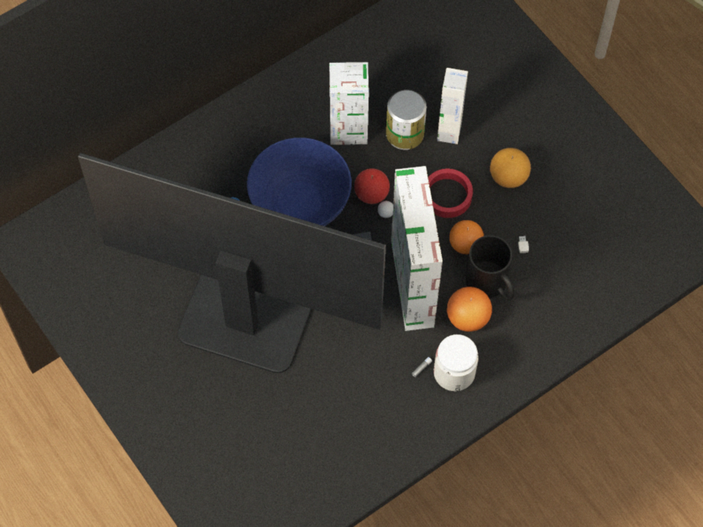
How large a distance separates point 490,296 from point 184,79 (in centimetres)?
73.8

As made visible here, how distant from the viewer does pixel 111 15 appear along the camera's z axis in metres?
2.875

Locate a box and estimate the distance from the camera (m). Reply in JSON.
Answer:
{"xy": [348, 102], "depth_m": 3.045}

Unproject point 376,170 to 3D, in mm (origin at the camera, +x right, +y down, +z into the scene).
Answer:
(47, -176, 3096)

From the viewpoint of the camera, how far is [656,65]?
13.688 ft

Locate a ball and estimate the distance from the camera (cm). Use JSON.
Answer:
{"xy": [385, 209], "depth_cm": 309.0}

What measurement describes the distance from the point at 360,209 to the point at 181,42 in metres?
0.465

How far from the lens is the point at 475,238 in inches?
119.63

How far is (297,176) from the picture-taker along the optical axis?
314.7cm

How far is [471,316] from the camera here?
2.955 meters

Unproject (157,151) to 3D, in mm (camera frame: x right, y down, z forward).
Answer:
(-379, -219, 3178)

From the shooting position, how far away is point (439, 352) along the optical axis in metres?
2.890

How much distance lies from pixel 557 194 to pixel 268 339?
2.069 ft

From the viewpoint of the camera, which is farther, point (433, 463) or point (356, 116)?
point (356, 116)

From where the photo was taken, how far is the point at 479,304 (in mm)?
2958

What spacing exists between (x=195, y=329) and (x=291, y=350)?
18.0 cm

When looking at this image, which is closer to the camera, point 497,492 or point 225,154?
point 225,154

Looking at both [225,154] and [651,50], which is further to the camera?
[651,50]

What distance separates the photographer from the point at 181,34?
120.52 inches
